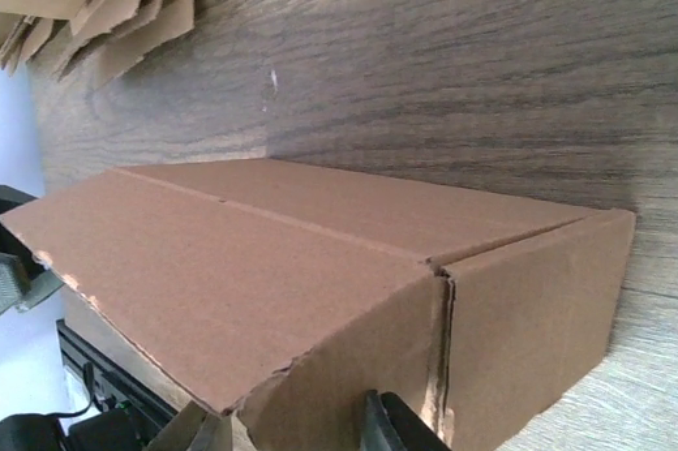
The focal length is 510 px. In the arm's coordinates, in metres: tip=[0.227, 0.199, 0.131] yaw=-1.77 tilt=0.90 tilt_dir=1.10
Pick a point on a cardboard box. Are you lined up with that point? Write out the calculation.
Cardboard box: at (286, 288)
Where the gripper would land if it went straight down: (576, 289)
Gap right in the image ~ -0.009 m
Gap up in the image ~ 0.023 m
Image right, in the arm's axes = (cos(yaw), sin(yaw)) = (cos(-1.77), sin(-1.77)) = (-0.198, -0.980)
Image up, in the arm's axes = (-sin(yaw), cos(yaw)) = (0.980, -0.198)
Move = gap right * image right + gap up * image up = -0.009 * (-0.198, -0.980) + 0.023 * (0.980, -0.198) = (0.024, 0.004) m
New position = tip + move = (0.227, 0.199) + (0.024, 0.004) = (0.251, 0.203) m
Length of the move = sqrt(0.024**2 + 0.004**2) = 0.024 m
Lined up (within 0.02 m)? 0.024 >= 0.02, so no
